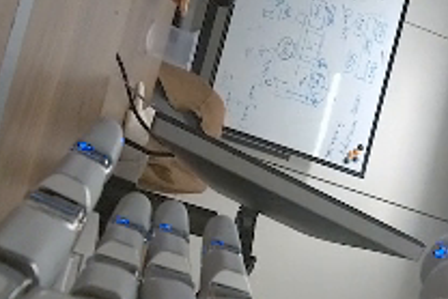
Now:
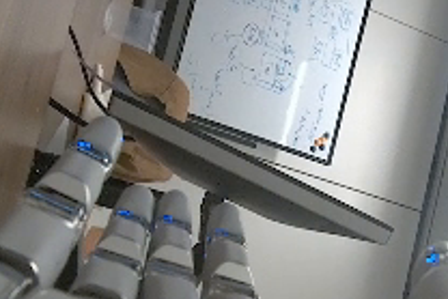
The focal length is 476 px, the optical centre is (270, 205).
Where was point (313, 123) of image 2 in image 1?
[346, 135]
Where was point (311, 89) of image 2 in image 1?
[344, 101]
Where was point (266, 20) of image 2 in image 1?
[300, 34]
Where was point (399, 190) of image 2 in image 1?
[434, 203]
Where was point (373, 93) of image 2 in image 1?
[408, 104]
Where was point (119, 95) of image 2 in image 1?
[158, 114]
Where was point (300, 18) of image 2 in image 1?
[334, 31]
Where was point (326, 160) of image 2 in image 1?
[360, 172]
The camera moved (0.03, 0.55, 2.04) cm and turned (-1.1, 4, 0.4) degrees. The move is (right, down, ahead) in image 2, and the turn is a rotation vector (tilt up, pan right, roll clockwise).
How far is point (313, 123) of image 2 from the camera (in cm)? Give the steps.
Match in image 1: (346, 135)
Lens distortion: small, but non-square pixels can throw off triangulation
Depth ≈ 211.0 cm
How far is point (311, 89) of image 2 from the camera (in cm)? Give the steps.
Match in image 1: (344, 101)
Lens distortion: small, but non-square pixels can throw off triangulation
Depth ≈ 209.9 cm
